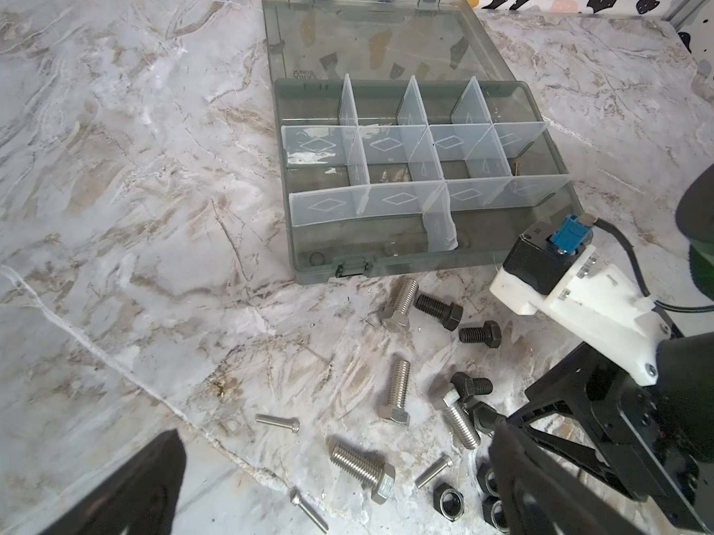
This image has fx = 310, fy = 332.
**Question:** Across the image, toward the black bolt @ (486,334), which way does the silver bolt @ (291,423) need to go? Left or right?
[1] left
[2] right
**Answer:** [2]

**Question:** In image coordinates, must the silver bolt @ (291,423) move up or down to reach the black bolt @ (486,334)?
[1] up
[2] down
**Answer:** [1]

